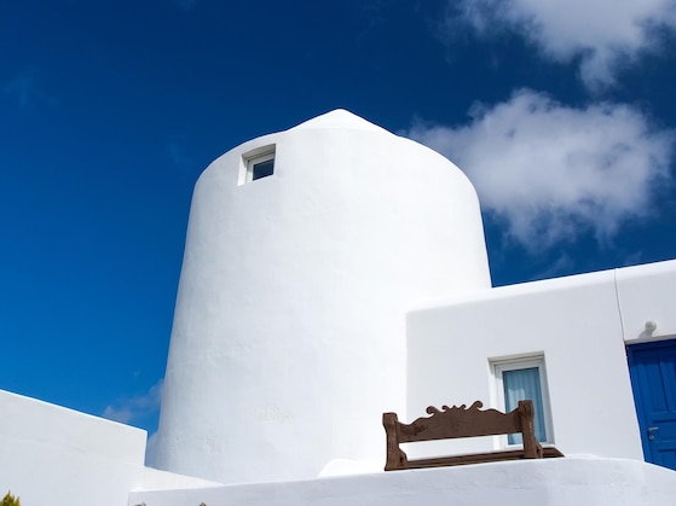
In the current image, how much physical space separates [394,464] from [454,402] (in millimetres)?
3170

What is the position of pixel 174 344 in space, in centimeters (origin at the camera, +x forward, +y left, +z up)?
(1192, 271, -152)

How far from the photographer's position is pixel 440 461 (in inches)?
269

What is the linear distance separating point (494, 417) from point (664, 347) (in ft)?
12.0

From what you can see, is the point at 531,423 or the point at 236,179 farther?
the point at 236,179

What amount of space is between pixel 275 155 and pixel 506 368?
214 inches

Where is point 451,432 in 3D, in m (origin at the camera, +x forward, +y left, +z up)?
(6.76, -1.08, -1.71)

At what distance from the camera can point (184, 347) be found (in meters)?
11.7

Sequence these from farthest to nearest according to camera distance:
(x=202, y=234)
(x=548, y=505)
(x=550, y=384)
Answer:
1. (x=202, y=234)
2. (x=550, y=384)
3. (x=548, y=505)

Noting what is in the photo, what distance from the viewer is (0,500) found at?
21.7ft

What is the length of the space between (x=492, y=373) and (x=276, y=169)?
5.03 m

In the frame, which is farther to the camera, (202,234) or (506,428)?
(202,234)

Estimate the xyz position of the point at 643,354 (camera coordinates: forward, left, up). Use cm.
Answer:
(912, -393, -130)

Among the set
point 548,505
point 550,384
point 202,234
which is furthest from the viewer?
point 202,234

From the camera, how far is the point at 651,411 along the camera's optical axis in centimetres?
881

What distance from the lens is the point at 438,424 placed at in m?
6.82

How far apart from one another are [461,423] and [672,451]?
348 cm

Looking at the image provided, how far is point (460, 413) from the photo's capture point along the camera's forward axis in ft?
22.2

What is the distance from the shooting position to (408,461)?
274 inches

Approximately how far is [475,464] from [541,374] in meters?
3.61

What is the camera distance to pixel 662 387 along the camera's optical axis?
8876 mm

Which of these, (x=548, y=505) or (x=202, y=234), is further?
(x=202, y=234)

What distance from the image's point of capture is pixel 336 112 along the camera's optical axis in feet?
47.3
